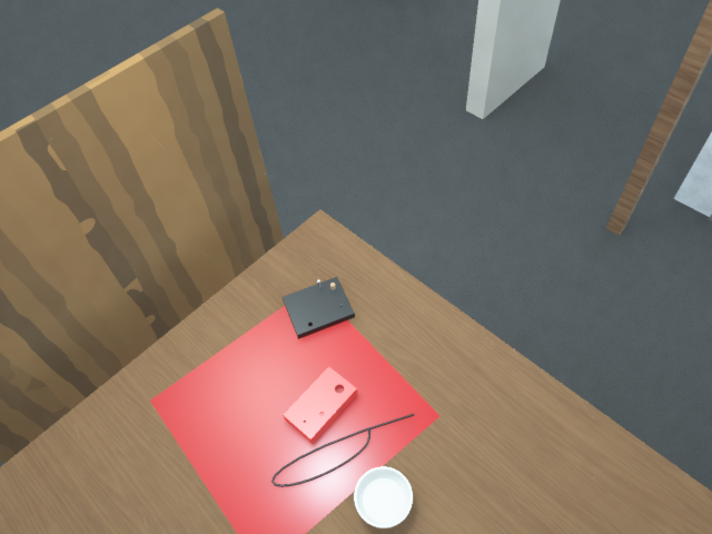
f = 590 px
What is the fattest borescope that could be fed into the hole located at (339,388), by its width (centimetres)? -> 1.6
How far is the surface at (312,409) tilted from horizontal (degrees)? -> 0
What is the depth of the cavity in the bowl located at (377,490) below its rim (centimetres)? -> 2.2
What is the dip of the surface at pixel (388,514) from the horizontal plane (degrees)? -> 1
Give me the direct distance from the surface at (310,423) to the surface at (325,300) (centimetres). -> 23.6
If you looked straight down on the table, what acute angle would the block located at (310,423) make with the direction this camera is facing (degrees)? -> 46
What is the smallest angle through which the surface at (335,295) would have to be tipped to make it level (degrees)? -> 1
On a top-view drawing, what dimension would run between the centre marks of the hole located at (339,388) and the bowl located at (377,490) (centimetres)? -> 18.7
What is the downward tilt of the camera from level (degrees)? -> 55
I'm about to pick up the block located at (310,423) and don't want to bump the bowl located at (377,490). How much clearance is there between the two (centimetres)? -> 10.1
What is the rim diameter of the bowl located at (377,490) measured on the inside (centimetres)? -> 8.1
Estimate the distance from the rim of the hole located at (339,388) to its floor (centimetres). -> 1.4
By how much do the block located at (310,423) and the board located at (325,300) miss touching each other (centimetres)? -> 8.3
